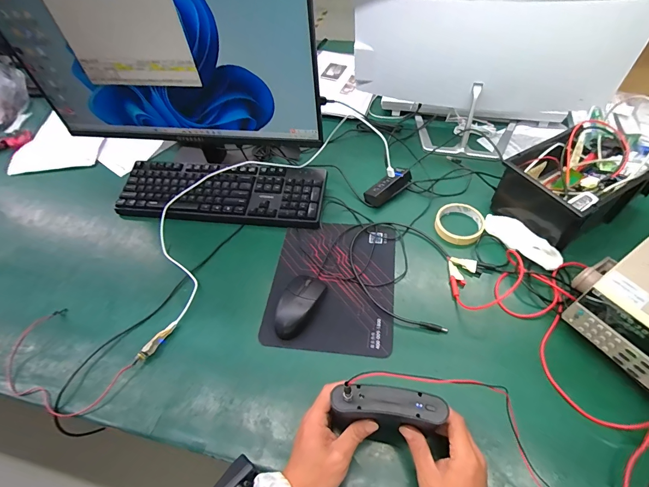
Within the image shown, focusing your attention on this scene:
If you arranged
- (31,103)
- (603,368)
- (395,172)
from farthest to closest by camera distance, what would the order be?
(31,103) > (395,172) > (603,368)

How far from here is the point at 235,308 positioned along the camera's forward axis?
0.58 m

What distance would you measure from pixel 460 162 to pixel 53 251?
89.1cm

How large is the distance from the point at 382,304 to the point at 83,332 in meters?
0.52

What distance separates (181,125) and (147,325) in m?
0.39

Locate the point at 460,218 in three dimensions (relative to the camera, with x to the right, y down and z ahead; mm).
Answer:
(270, -49, 659)

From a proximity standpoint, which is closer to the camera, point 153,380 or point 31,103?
point 153,380

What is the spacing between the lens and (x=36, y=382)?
53.5 centimetres

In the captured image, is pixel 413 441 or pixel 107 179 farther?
pixel 107 179

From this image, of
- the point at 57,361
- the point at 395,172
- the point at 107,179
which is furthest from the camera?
the point at 107,179

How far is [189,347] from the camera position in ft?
1.78

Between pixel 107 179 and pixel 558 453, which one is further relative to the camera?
pixel 107 179

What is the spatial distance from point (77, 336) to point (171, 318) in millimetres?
175

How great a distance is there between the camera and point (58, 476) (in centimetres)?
156.3

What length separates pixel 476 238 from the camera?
0.62 m

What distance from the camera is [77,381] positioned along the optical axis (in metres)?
0.53

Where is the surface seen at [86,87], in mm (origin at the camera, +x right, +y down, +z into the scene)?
(-433, -283, 629)

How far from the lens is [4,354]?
577 millimetres

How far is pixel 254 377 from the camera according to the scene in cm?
50.5

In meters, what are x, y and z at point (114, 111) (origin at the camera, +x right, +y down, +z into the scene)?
(-0.422, -0.266, 0.696)

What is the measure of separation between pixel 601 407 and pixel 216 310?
0.58 meters

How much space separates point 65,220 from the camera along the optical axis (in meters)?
0.76

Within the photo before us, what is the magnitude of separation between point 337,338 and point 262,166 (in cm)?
40.6
